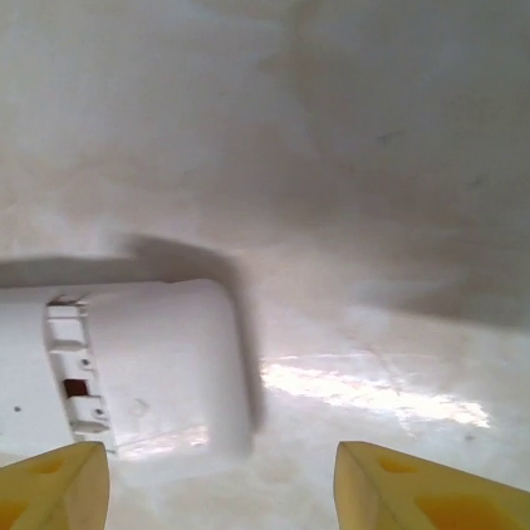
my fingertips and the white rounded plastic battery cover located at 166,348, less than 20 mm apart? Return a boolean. False
